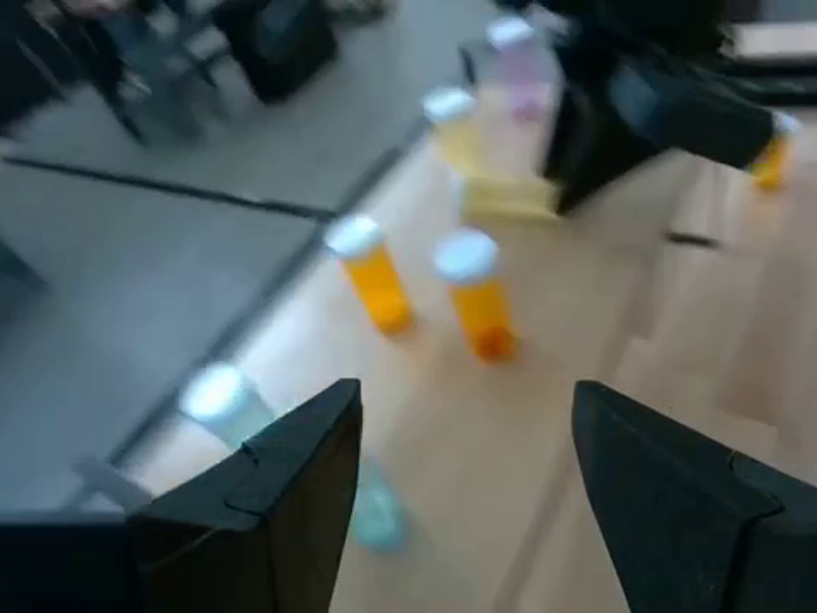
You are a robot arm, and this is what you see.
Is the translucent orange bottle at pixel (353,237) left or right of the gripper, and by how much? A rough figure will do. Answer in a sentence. Seen from the wrist camera, the translucent orange bottle at pixel (353,237) is offset from the fingertips by 0.05 m left.
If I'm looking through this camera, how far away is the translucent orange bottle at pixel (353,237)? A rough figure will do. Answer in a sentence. The translucent orange bottle at pixel (353,237) lies at roughly 0.26 m from the camera.
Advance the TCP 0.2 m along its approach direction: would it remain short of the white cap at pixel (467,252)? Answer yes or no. No
